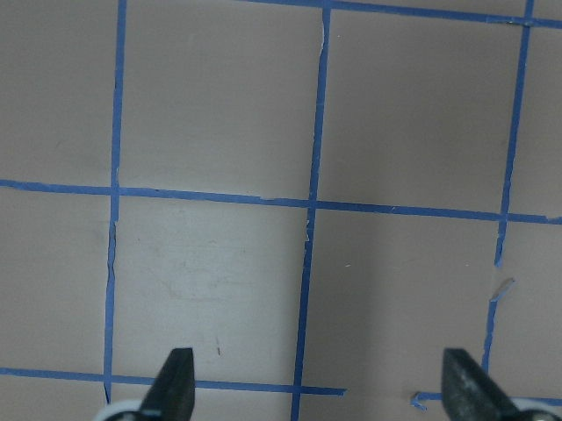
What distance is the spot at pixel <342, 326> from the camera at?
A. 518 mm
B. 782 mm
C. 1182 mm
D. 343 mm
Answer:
A.
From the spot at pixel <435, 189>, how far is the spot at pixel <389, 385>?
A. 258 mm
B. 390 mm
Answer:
A.
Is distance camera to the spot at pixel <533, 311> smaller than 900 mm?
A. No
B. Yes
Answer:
B.
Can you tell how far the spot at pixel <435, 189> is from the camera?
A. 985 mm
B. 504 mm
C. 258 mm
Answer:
B.
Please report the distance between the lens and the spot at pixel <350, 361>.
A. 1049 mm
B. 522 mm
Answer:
B.
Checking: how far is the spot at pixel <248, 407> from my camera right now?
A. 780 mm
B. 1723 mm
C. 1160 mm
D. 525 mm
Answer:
D.
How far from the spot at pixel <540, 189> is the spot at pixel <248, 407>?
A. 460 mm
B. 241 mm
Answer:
A.
